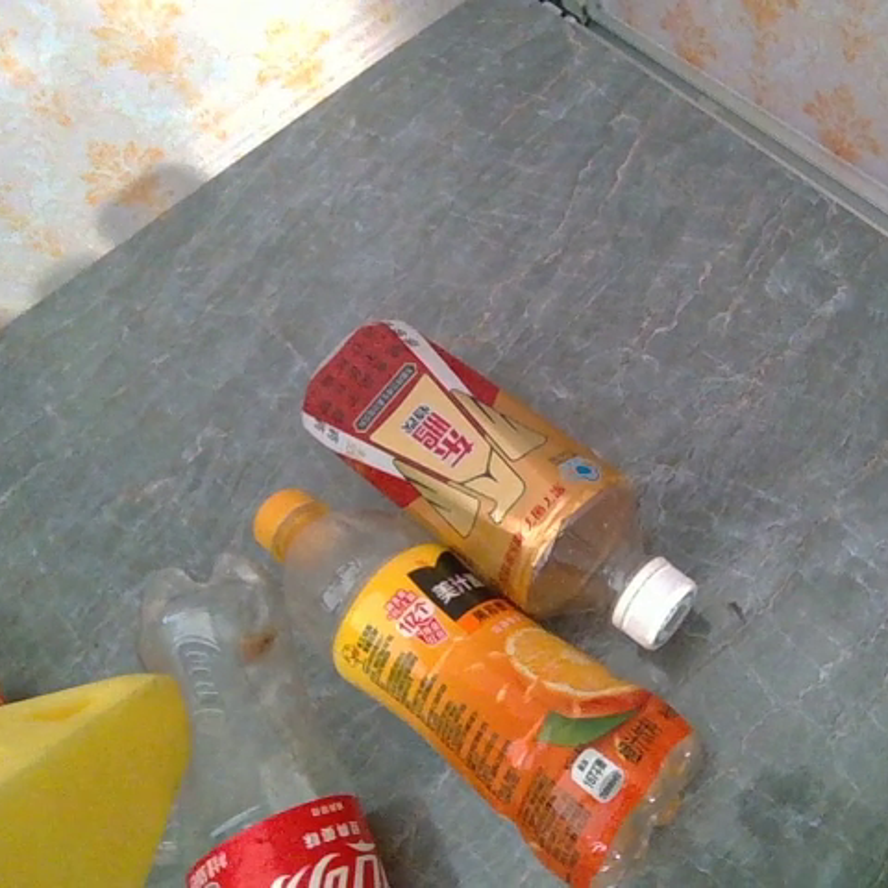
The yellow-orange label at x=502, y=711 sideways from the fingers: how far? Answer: To line the gripper up with the yellow-orange label at x=502, y=711, it needs to move 1.4 centimetres to the left.
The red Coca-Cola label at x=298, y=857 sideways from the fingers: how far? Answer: To line the gripper up with the red Coca-Cola label at x=298, y=857, it needs to move 8.1 centimetres to the left.
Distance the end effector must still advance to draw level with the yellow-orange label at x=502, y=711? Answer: Counting only the direction the gripper points, the yellow-orange label at x=502, y=711 is ahead of the jaw tips by 10.2 centimetres.
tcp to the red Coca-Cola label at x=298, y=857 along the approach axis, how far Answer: In the pointing direction, the distance still to close between the jaws and the red Coca-Cola label at x=298, y=857 is 8.3 centimetres.
